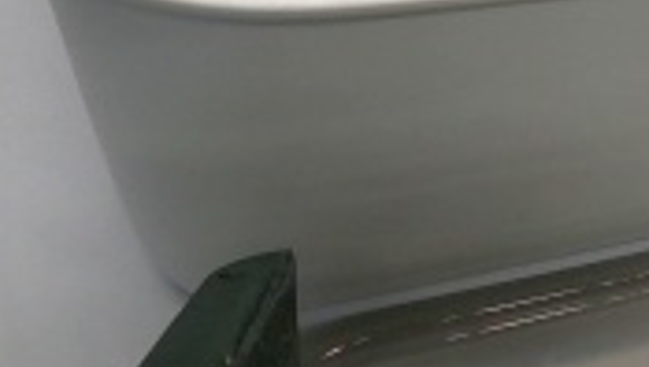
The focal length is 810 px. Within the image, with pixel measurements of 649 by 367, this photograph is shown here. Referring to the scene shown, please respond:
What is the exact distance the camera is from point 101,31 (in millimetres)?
113

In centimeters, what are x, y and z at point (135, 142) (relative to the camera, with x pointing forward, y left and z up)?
(12.9, 2.8, 0.6)

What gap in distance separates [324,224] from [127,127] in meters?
0.035

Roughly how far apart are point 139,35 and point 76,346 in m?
0.074

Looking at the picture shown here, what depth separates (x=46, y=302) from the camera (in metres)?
0.166

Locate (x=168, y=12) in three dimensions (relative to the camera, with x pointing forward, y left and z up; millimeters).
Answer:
(105, 19, 21)

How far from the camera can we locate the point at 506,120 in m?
0.130

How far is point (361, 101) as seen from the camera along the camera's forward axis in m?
0.119

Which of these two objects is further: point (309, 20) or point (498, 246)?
point (498, 246)

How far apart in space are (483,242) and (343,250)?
29 millimetres

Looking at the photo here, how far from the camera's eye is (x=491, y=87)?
4.82 inches

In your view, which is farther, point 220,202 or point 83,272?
point 83,272

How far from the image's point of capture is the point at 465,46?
114 millimetres

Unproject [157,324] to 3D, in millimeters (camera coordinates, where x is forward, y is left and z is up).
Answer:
(162, 32, -28)

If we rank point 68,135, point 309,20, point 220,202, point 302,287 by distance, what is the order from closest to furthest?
point 309,20 < point 220,202 < point 302,287 < point 68,135

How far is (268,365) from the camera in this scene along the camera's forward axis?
3.34 inches

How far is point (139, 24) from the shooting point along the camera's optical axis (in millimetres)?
108

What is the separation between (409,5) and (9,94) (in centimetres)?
13.4

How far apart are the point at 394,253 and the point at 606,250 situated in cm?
5.2

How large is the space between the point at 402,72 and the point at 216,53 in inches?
1.01

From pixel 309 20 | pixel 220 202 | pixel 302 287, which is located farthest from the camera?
pixel 302 287

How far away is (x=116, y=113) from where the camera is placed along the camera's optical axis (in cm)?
12.7

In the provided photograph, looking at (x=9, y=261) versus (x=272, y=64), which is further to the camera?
(x=9, y=261)
